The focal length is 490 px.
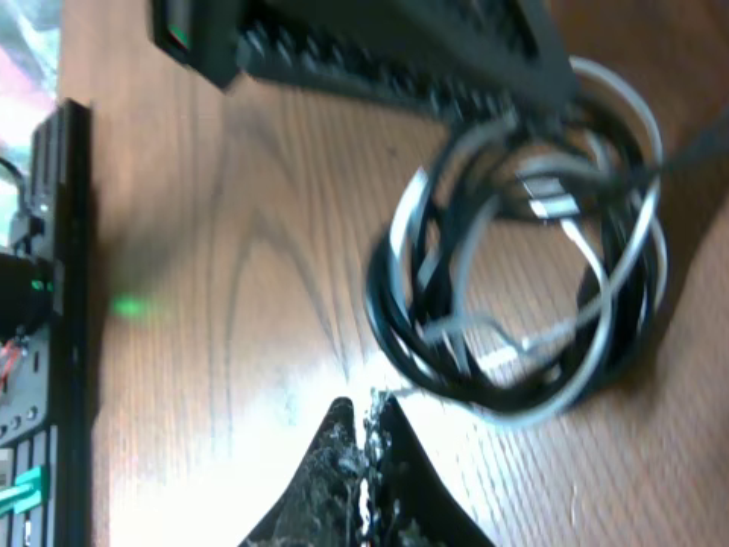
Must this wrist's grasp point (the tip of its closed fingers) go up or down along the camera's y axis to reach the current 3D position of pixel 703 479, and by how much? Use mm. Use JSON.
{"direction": "down", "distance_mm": 29}

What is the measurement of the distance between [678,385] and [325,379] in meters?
0.143

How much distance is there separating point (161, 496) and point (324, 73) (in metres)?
0.257

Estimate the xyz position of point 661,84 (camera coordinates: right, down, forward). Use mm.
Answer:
(114, -73, 191)

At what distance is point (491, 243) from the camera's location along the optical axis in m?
0.210

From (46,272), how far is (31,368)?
0.071 metres

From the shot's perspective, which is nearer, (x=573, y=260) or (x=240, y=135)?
(x=573, y=260)

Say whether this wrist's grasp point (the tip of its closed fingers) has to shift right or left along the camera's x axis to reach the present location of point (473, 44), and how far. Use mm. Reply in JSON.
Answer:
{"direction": "right", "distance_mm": 26}

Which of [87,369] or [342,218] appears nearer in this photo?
[342,218]

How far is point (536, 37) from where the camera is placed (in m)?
0.117

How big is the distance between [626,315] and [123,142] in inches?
15.67

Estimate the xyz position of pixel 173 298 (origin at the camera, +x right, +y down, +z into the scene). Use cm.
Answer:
(-12.4, 1.6, 31.6)

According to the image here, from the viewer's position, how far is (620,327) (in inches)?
6.66

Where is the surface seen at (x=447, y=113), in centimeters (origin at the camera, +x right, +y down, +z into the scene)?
(2.1, -4.1, 12.7)

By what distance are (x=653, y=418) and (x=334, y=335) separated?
5.34 inches

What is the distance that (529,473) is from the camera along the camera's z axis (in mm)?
179

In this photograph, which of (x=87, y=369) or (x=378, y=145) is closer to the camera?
(x=378, y=145)

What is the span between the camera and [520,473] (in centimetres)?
18.1

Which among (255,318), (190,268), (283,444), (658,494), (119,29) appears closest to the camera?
(658,494)

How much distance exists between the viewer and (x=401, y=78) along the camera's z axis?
121 mm

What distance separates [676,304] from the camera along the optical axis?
16.9cm

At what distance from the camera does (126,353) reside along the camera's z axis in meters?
0.328

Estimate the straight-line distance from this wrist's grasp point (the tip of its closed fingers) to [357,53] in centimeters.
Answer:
8.8

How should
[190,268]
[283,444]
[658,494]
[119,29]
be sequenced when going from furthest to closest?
[119,29] > [190,268] > [283,444] > [658,494]

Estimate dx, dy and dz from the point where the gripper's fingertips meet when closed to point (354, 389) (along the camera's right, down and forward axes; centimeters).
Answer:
(-0.2, 1.9, 13.1)

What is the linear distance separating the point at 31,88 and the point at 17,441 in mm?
739

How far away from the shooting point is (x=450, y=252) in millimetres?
132
